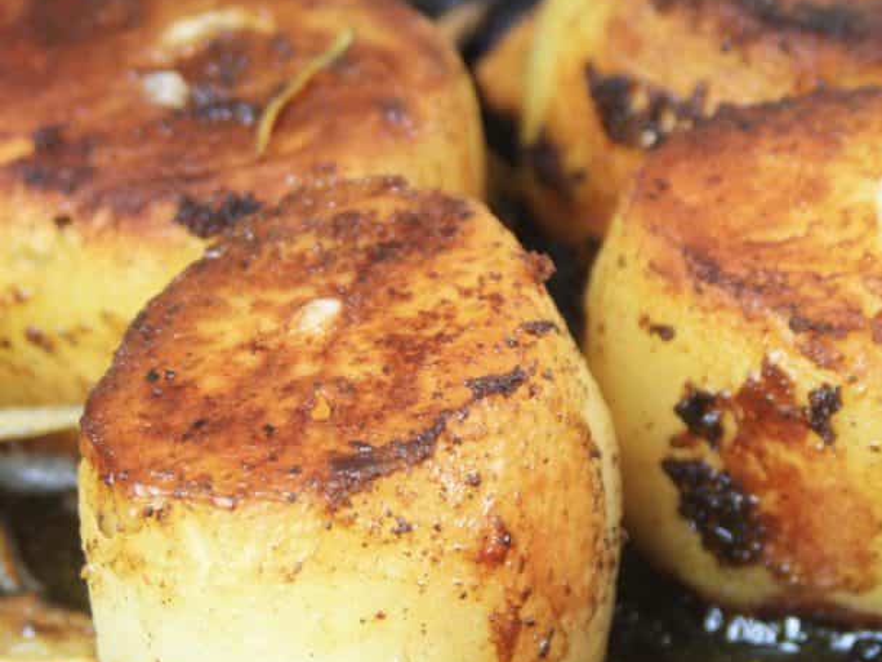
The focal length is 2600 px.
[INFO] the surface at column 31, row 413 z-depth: 28.8cm
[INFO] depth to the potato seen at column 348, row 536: 23.1cm
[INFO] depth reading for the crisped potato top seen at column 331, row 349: 24.6cm
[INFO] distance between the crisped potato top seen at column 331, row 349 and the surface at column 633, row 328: 3.6cm
